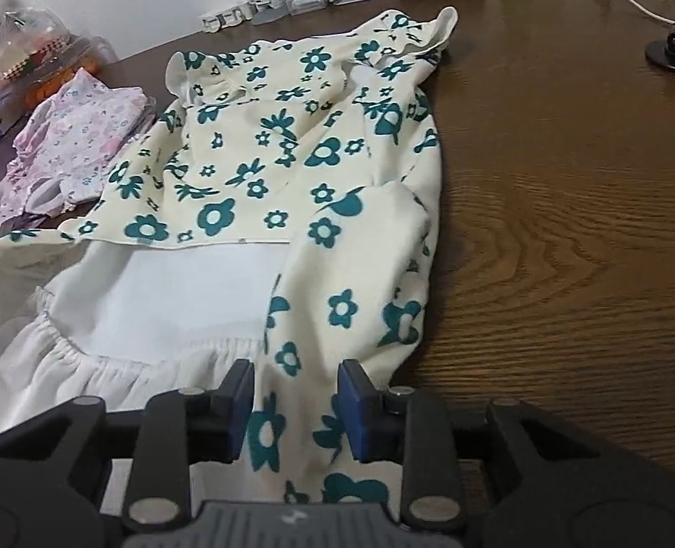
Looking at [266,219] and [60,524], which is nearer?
[60,524]

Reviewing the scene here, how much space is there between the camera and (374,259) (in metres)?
0.20

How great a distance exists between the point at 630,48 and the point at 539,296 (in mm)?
288

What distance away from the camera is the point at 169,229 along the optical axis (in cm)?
32.8

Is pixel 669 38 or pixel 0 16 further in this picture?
pixel 0 16

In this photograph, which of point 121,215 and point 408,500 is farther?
point 121,215

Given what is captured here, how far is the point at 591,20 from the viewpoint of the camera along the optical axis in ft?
1.26

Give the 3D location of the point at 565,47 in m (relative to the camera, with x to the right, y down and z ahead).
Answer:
(0.207, -0.196, 0.358)

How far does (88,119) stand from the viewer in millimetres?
489

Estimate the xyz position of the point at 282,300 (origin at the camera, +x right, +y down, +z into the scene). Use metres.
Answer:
(-0.022, 0.010, 0.187)

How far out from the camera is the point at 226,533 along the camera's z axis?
0.05m

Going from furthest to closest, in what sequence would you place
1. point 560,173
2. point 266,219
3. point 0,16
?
point 0,16 > point 266,219 > point 560,173

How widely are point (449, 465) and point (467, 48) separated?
1.380 feet

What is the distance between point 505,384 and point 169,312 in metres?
0.19

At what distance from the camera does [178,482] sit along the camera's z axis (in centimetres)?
6.3

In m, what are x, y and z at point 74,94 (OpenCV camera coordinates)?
(-0.346, -0.238, 0.539)

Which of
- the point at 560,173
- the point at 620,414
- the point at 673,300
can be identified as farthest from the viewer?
the point at 560,173

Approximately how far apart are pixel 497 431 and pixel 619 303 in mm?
156

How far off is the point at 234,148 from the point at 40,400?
23.6 centimetres

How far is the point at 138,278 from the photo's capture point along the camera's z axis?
305 millimetres

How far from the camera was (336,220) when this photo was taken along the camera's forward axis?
0.699 feet

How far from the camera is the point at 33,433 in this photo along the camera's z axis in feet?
0.23

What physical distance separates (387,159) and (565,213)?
0.369 ft
